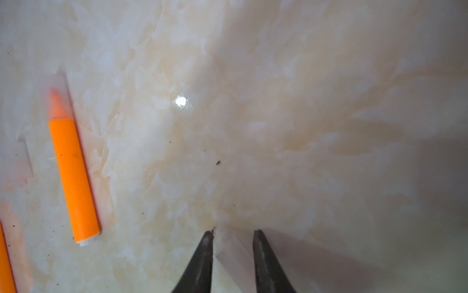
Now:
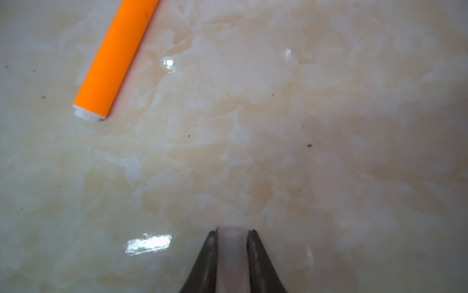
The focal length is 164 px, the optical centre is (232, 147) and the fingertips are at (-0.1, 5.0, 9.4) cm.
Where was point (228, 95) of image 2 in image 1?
[145, 166]
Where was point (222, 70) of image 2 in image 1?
[132, 151]
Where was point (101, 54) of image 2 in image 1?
[70, 200]
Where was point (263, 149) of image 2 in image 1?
[189, 190]
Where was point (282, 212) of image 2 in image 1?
[232, 232]
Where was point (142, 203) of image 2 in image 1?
[147, 274]
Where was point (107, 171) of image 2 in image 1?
[120, 263]
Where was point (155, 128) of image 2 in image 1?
[124, 220]
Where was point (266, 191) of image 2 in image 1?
[210, 222]
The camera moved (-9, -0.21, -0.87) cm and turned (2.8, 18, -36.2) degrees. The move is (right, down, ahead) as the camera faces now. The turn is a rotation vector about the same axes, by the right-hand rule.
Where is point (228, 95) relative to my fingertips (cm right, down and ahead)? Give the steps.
Match in image 1: (145, 166)
Lens distortion: small
With the camera's turn undone = (145, 166) rotated by (-2.8, -18, 36.2) degrees = (71, 91)
Shift in x = 71 - 228 = -157 px
Pixels from centre = 71 - 232 = -161 px
Depth = (focal length * move right - pixels from centre * move ahead) / shift = (164 * (-9) - (-161) * (-0.87)) / (-157) = (-1476 - 140.07) / (-157) = -1616.07 / (-157) = 10.3 cm
Right of the camera ≈ -0.3 cm
Down from the camera ≈ -3.0 cm
Offset = (right, down, depth) - fingertips = (-0.3, -3.0, 10.3) - (-0.1, 5.0, 9.4) = (-0.2, -8.0, 0.9) cm
Between the fingers? no
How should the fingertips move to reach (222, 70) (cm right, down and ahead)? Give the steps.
Match in image 1: (132, 151)
Lens distortion: small
With the camera's turn undone = (132, 151) rotated by (-2.8, -18, 36.2) degrees = (68, 65)
Shift in x = 68 - 222 = -154 px
Pixels from centre = 68 - 232 = -164 px
Depth = (focal length * move right - pixels from centre * move ahead) / shift = (164 * (-9) - (-164) * (-0.87)) / (-154) = (-1476 - 142.68) / (-154) = -1618.68 / (-154) = 10.5 cm
Right of the camera ≈ -0.6 cm
Down from the camera ≈ -4.6 cm
Offset = (right, down, depth) - fingertips = (-0.6, -4.6, 10.5) - (-0.1, 5.0, 9.4) = (-0.5, -9.6, 1.1) cm
Between the fingers? no
